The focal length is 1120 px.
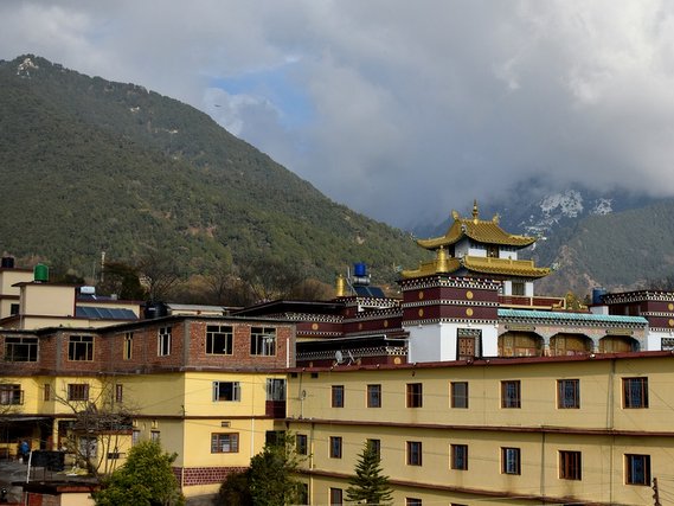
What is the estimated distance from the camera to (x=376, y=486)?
153 feet

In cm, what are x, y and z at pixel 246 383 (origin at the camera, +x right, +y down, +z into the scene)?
(-459, 665, 5739)

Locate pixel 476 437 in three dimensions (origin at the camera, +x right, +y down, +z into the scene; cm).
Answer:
(564, 746, 4539)

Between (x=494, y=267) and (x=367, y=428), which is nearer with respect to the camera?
(x=367, y=428)

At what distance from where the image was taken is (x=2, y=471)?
60879 mm

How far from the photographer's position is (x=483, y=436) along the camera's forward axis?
148ft

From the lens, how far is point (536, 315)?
71.5 meters

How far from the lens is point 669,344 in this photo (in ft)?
247

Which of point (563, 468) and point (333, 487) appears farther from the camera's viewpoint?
point (333, 487)

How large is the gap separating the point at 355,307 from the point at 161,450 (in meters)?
23.9

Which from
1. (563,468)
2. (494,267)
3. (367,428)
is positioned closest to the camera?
(563,468)

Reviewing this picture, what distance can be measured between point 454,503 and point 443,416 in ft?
12.1

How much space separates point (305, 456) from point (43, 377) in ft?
68.3

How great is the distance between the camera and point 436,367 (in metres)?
47.8

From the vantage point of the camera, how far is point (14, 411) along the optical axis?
67196 mm

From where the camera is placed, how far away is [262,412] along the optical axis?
188 feet

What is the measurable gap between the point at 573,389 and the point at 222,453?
2086 cm

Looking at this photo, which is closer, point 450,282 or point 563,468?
point 563,468

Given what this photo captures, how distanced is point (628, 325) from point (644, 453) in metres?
37.7

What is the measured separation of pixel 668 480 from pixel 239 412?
25003mm

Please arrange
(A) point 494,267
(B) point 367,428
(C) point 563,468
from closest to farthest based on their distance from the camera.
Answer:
1. (C) point 563,468
2. (B) point 367,428
3. (A) point 494,267

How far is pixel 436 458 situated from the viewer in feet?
154

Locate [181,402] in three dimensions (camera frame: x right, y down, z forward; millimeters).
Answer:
(-7708, 7415, 55904)
